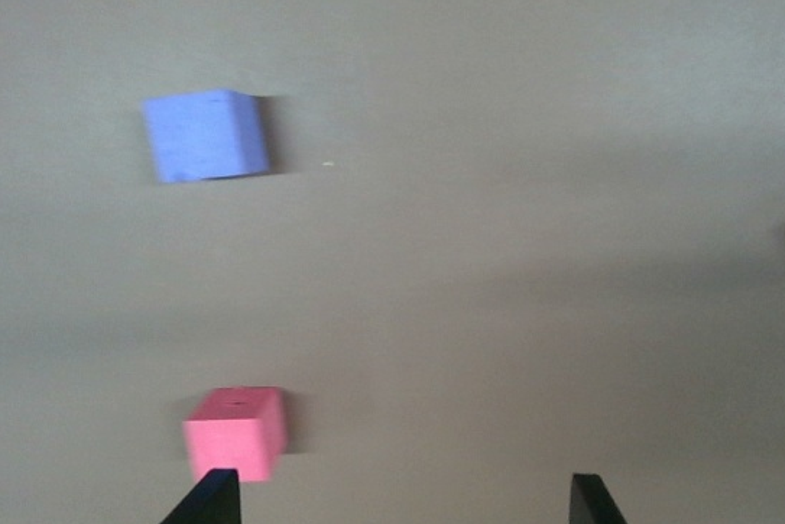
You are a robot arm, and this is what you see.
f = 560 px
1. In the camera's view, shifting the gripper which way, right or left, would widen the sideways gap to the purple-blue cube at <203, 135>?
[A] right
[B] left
[A]
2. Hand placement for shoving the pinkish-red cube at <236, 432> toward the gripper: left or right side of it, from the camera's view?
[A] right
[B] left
[B]
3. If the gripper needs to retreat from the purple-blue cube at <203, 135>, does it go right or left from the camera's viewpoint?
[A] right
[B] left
[A]
